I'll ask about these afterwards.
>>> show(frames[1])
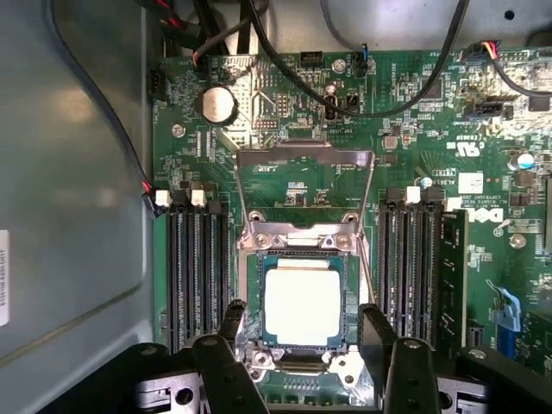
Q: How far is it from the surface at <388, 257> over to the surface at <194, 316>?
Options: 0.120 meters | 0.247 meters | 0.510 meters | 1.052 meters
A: 0.120 meters
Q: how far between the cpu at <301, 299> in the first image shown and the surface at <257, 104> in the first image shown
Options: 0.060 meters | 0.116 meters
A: 0.116 meters
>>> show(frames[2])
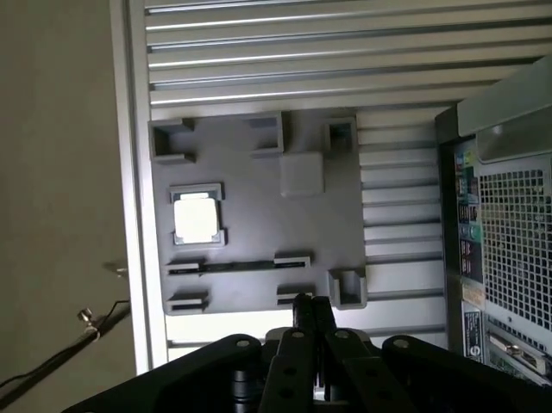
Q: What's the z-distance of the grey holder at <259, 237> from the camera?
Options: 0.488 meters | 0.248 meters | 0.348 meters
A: 0.348 meters
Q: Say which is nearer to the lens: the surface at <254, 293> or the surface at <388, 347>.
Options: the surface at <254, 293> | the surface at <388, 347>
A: the surface at <388, 347>
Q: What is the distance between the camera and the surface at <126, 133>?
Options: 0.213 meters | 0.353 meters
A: 0.353 meters
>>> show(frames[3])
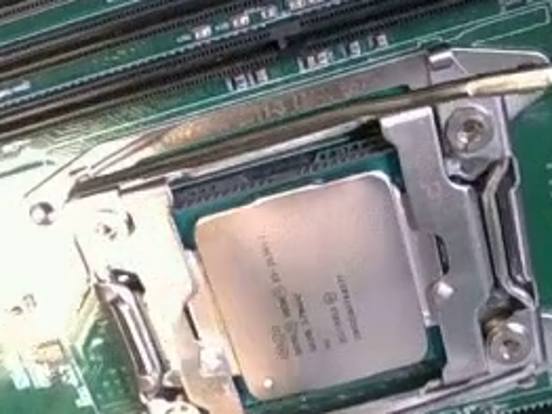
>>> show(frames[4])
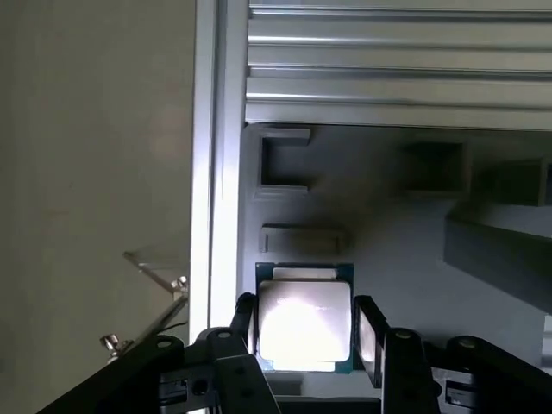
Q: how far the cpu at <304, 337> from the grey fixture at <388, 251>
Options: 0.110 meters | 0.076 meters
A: 0.110 meters
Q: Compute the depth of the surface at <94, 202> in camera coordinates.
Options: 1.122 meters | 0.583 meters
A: 1.122 meters
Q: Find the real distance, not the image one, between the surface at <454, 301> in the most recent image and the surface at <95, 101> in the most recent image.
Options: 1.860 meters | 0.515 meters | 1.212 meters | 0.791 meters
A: 1.212 meters
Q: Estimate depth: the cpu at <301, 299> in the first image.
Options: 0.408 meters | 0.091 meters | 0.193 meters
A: 0.193 meters
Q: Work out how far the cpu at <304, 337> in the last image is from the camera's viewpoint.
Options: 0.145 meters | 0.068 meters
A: 0.145 meters
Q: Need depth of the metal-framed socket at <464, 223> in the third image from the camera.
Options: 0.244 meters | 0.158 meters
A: 0.158 meters
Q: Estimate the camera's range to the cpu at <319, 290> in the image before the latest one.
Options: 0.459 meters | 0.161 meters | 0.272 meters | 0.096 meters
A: 0.161 meters
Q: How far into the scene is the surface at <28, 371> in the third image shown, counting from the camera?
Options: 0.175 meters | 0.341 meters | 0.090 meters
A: 0.175 meters
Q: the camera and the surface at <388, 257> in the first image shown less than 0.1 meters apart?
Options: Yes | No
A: No
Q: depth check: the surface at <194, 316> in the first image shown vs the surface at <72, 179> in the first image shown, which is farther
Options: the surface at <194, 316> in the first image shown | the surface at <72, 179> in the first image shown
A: the surface at <194, 316> in the first image shown
